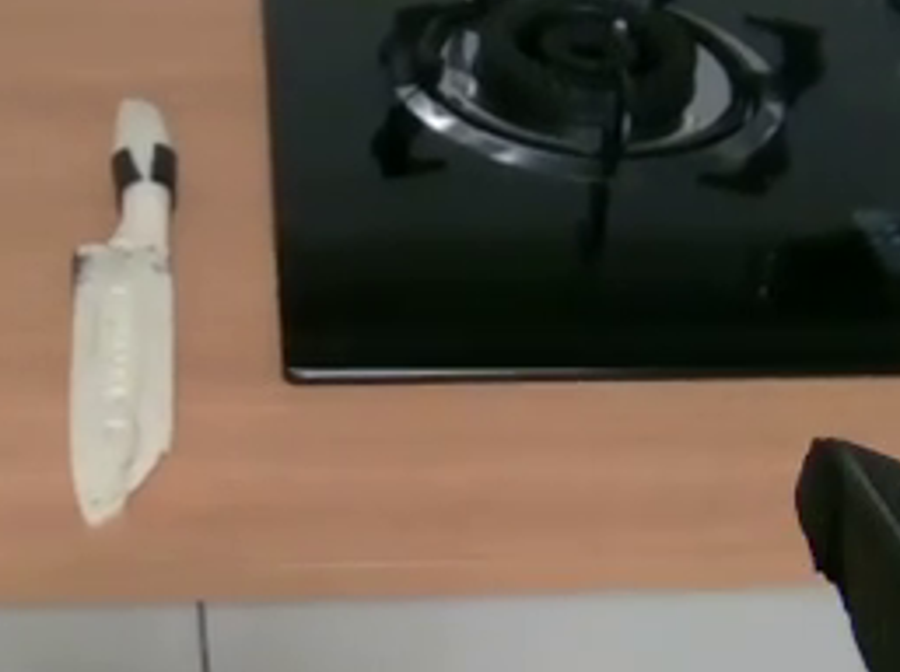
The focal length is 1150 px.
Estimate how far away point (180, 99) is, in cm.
61.3
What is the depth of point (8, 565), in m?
0.417
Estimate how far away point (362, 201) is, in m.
0.560
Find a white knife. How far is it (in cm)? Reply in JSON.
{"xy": [124, 271], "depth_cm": 50.3}
